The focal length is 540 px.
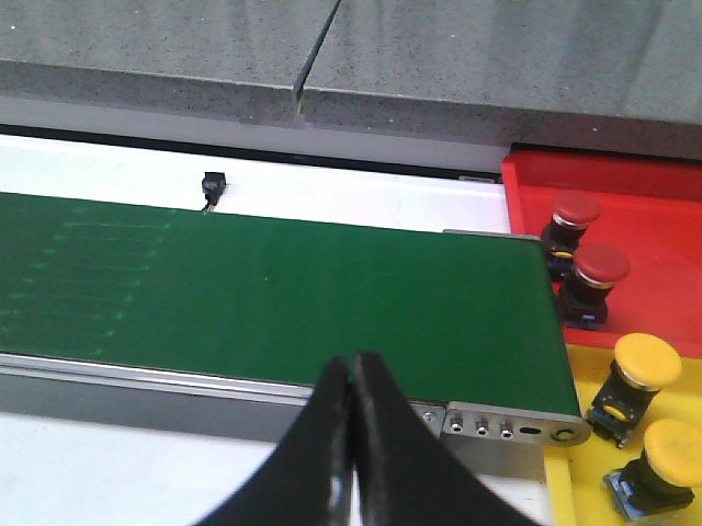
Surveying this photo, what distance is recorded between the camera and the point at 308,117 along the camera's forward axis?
1.819 feet

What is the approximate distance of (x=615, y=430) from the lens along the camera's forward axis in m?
0.358

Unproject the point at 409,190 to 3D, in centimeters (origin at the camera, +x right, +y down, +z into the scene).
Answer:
(6.6, -6.4, 57.6)

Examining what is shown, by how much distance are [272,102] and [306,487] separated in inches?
20.29

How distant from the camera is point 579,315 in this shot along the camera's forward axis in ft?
1.343

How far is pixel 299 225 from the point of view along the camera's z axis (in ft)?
1.380

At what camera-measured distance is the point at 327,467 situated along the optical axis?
2.86 inches

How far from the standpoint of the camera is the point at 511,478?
352 millimetres

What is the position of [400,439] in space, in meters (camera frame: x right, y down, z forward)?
(0.008, 0.028, 0.079)

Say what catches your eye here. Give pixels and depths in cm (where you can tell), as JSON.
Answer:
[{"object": "yellow tray", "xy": [581, 384]}, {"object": "red tray", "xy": [658, 209], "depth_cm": 55.7}]

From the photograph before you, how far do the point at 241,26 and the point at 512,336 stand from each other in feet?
1.605

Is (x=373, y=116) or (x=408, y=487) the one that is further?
(x=373, y=116)

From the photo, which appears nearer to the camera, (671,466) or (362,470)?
(362,470)

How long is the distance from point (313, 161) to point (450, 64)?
0.181 meters

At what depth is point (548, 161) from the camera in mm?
559

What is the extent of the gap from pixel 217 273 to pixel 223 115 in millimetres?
249

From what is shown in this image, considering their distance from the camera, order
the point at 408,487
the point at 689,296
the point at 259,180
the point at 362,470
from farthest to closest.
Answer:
the point at 259,180
the point at 689,296
the point at 362,470
the point at 408,487

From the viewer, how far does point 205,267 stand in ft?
1.262
